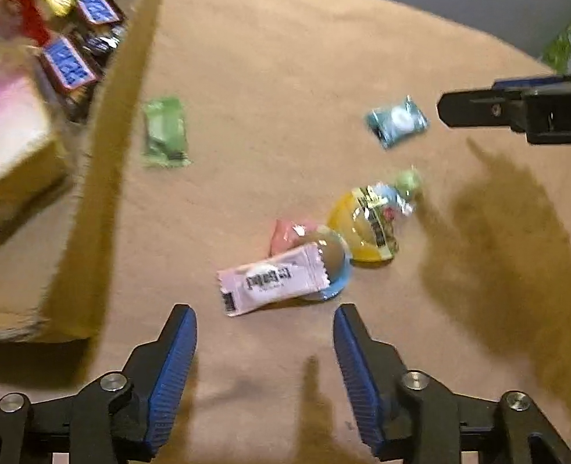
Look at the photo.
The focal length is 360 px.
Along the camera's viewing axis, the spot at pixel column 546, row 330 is 21 cm out.
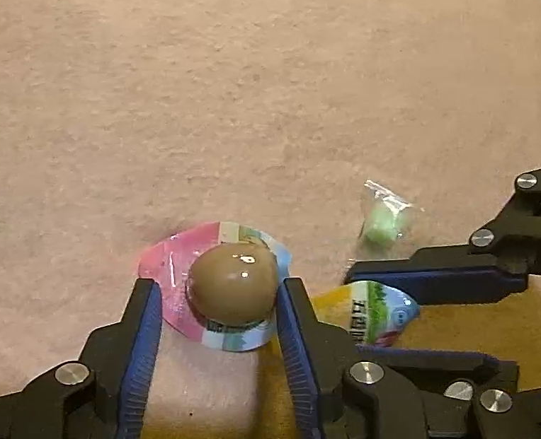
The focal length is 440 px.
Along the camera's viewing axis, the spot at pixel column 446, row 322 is 16 cm out.
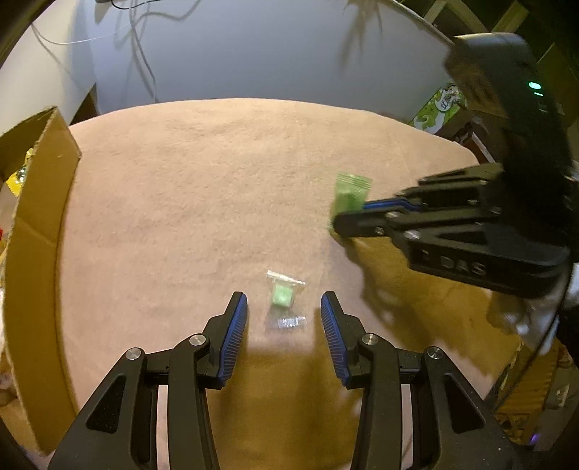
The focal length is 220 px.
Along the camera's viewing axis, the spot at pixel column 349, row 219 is 14 cm out.
